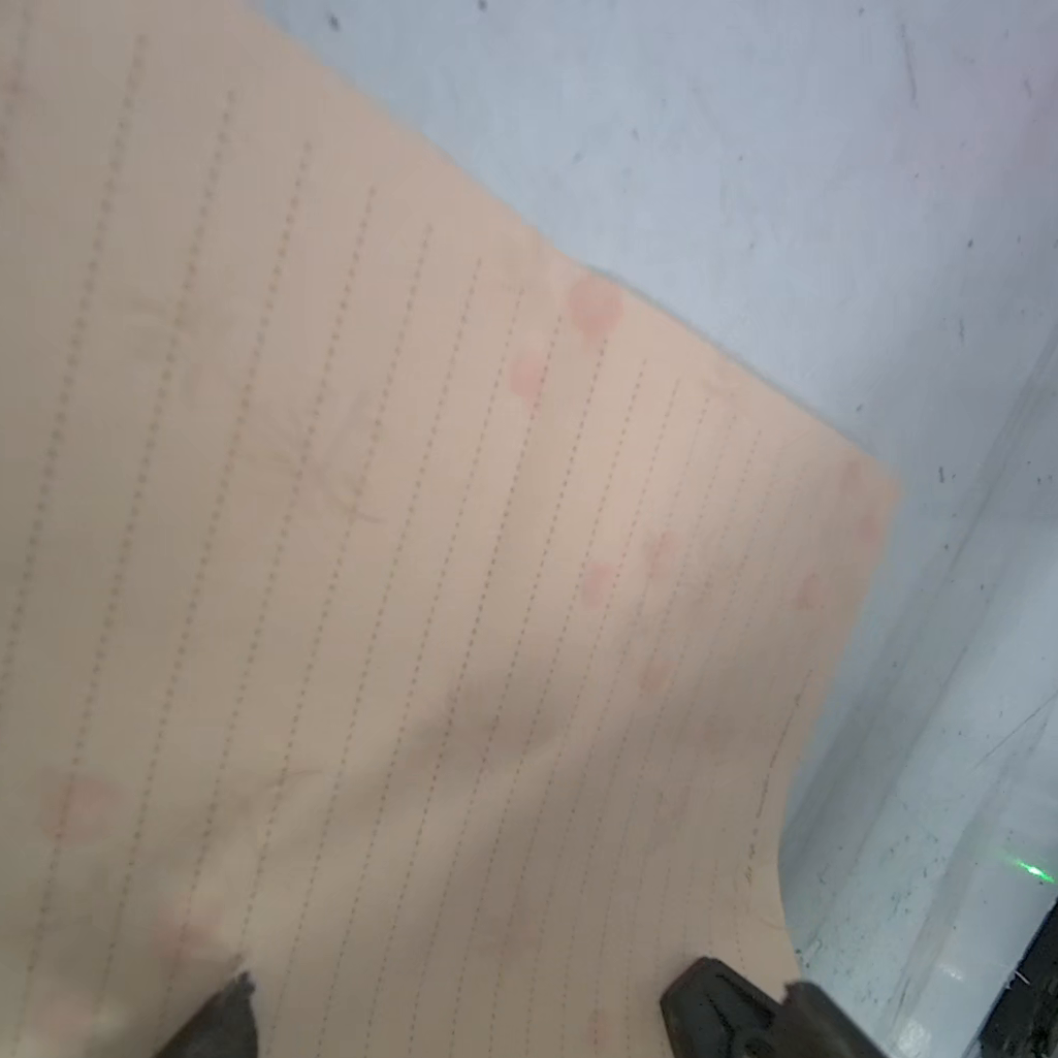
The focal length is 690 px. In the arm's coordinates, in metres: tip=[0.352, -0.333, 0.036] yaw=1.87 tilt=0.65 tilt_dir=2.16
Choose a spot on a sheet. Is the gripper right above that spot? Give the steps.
Sheet: pixel (141, 574)
Going straight down, the gripper lands at: (407, 933)
Error right in the picture ≈ -0.031 m
Error up in the picture ≈ 0.059 m
Picture right, in the arm's axes = (cos(yaw), sin(yaw)) = (cos(1.87), sin(1.87)) = (-0.295, 0.956)
Picture up, in the arm's axes = (-sin(yaw), cos(yaw)) = (-0.956, -0.295)
Move = error right × picture right + error up × picture up = -0.031 × (-0.295, 0.956) + 0.059 × (-0.956, -0.295) = (-0.047, -0.047) m
New position = tip + move = (0.352, -0.333) + (-0.047, -0.047) = (0.305, -0.380) m
Length of the move = √((-0.047)² + (-0.047)²) = 0.066 m
Lined up (within 0.02 m)? 0.066 ≥ 0.02, so no
